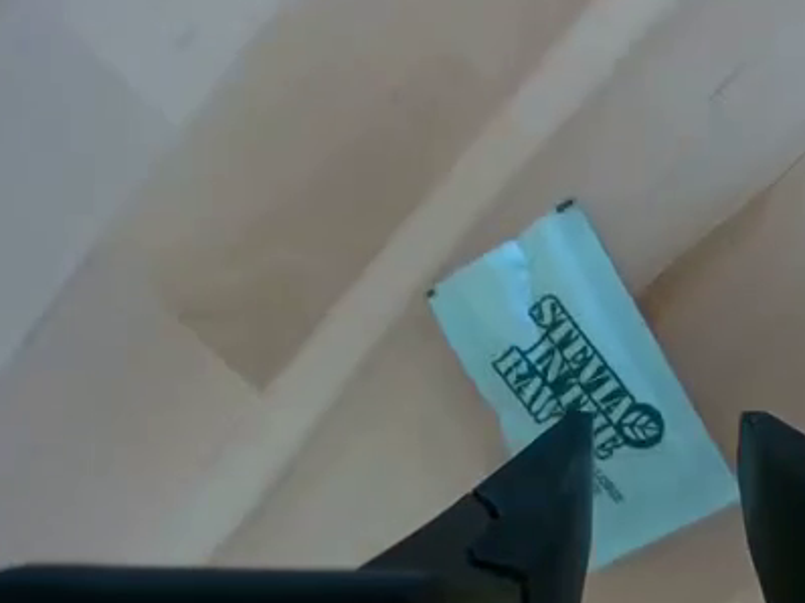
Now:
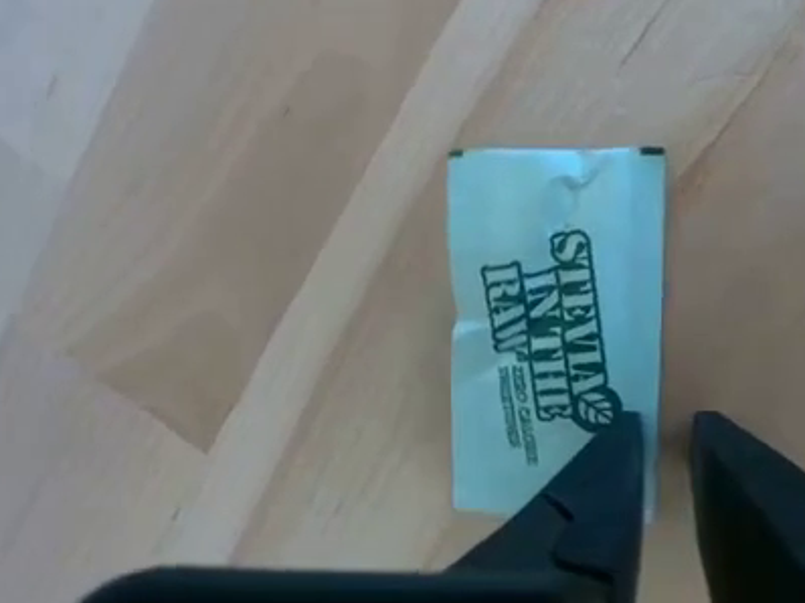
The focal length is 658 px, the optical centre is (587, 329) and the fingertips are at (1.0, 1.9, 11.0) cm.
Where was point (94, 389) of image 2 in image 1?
[163, 317]
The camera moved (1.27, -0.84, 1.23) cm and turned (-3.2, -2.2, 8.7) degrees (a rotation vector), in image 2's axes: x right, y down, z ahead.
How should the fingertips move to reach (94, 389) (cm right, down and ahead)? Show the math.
Same point in image 1: (163, 317)
Lens distortion: small
Without the rotation = (163, 317) rotated by (3.2, 2.2, -8.7) degrees = (198, 342)
Disparity in x = 198 - 94 = 104 px
Pixels from centre = 198 - 587 = -389 px
Depth = (focal length × move right - pixels from centre × move ahead) / disparity = (658 × 1.27 - (-389) × 1.23) / 104 = (835.66 - (-478.47)) / 104 = 1314.13 / 104 = 12.6 cm
Right of the camera ≈ -9.6 cm
Down from the camera ≈ 1.2 cm
From the fingertips = (right, down, depth) - fingertips = (-9.6, 1.2, 12.6) - (1.0, 1.9, 11.0) = (-10.6, -0.7, 1.6) cm
If I closed now, would that point be between the fingertips? no
